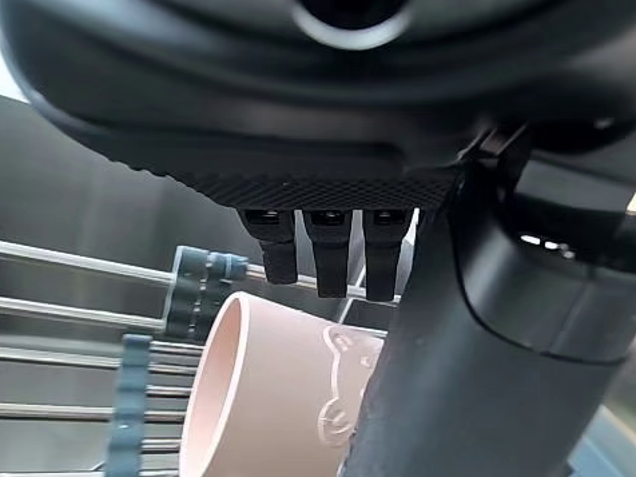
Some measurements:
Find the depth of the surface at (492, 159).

about 0.071 m

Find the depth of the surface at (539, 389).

about 0.069 m

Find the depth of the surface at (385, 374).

about 0.093 m

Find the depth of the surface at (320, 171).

about 0.073 m

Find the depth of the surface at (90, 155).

about 0.344 m

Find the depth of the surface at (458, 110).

about 0.057 m

